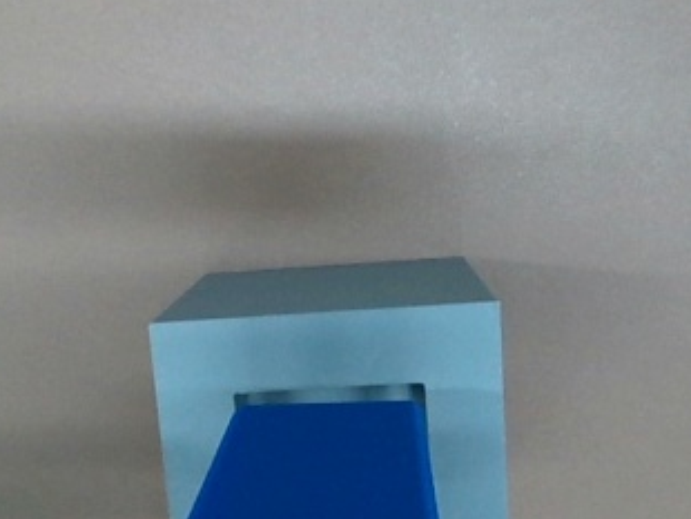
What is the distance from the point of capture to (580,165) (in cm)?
29.1

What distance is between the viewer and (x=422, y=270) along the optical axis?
0.272 metres

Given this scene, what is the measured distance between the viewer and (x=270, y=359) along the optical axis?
0.222 metres

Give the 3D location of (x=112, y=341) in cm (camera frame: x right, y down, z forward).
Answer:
(-8.1, 2.9, 30.1)

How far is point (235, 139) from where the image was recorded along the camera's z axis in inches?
11.47

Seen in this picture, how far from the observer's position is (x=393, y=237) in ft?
0.967

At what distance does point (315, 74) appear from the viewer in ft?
0.946

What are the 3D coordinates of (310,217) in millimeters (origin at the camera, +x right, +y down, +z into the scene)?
(-12, -14, 294)

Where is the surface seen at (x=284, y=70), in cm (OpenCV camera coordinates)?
(-2.0, -6.3, 28.8)

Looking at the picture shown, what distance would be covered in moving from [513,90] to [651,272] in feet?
0.261

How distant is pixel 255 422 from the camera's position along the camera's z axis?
8.12 inches

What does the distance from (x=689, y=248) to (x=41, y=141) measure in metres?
0.224

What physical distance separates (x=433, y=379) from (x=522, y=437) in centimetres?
9.6

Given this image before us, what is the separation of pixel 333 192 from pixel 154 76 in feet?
0.232

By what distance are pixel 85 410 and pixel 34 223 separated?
68mm

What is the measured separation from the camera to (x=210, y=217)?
0.967ft

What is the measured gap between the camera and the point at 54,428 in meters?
0.305

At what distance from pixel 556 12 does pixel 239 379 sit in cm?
16.2
